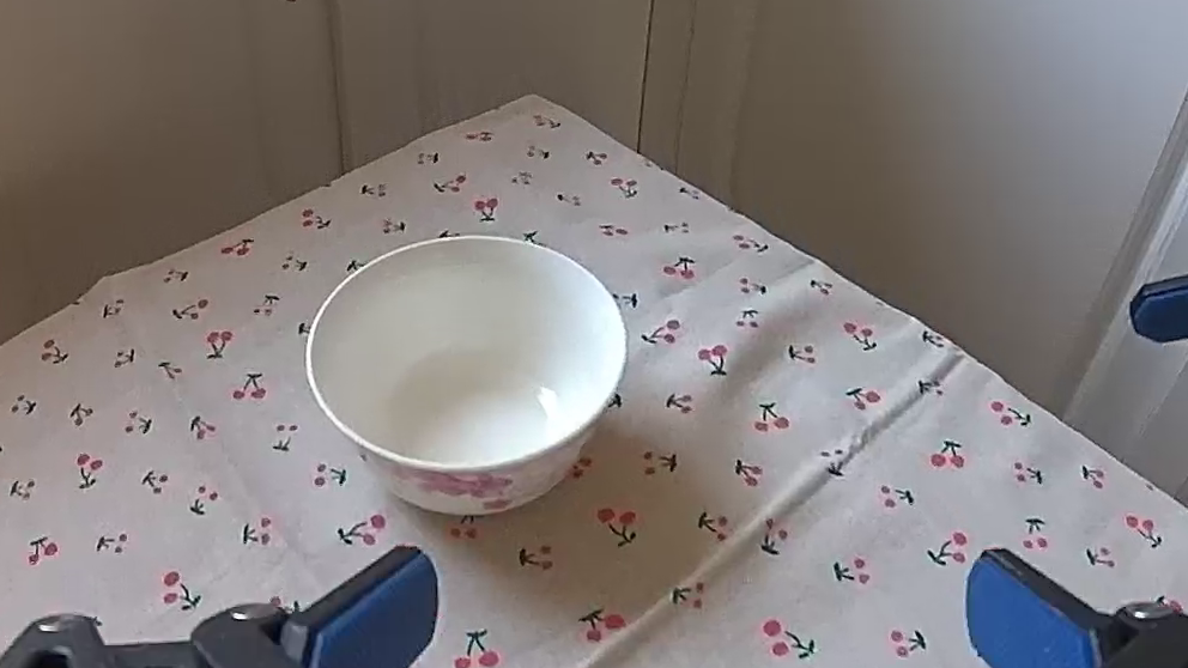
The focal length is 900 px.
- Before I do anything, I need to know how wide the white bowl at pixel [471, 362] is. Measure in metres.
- The white bowl at pixel [471, 362]: about 0.104 metres.
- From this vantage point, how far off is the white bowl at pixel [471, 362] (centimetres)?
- The white bowl at pixel [471, 362] sits about 34.1 centimetres away.
